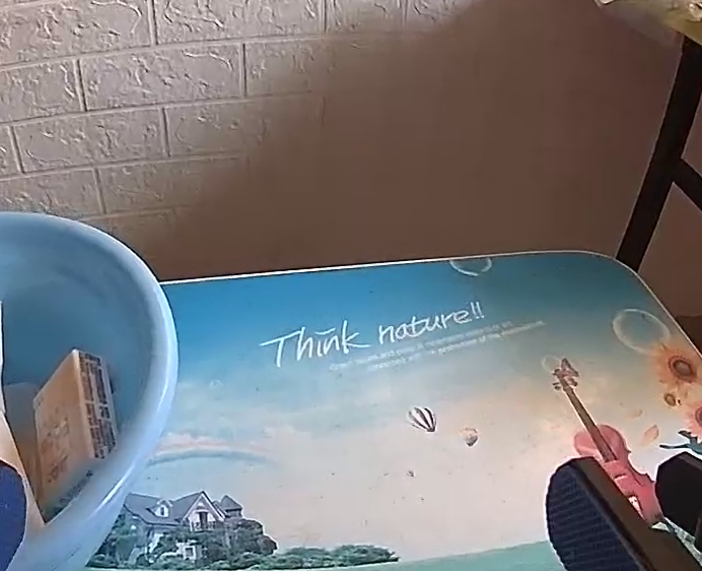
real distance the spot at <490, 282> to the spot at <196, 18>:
45.6 cm
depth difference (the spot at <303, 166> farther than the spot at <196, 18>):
15.2 cm
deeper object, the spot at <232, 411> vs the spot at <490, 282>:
the spot at <490, 282>
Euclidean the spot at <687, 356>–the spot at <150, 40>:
63.7 cm
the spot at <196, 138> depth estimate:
75.4 cm
